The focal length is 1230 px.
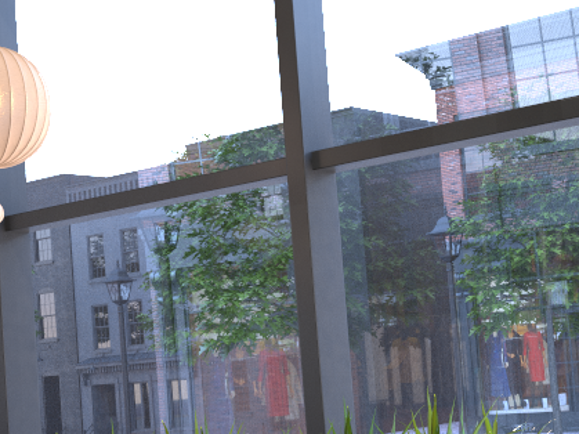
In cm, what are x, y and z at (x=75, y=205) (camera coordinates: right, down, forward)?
(-103, -5, 610)

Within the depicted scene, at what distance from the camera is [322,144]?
518 cm

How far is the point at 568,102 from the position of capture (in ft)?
14.2

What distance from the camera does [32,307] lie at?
6.51 metres

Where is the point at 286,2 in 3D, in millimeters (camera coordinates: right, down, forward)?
(-6, -892, 5174)

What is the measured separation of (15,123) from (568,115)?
2069 millimetres

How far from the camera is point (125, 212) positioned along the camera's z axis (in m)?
6.02

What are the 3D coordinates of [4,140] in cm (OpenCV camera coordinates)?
(-107, -29, 478)

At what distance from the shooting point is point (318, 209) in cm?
510

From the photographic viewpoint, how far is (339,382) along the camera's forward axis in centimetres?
505

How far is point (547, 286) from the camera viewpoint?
2003cm

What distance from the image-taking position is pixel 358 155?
4.95 m

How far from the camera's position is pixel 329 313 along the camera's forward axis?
5.07 metres
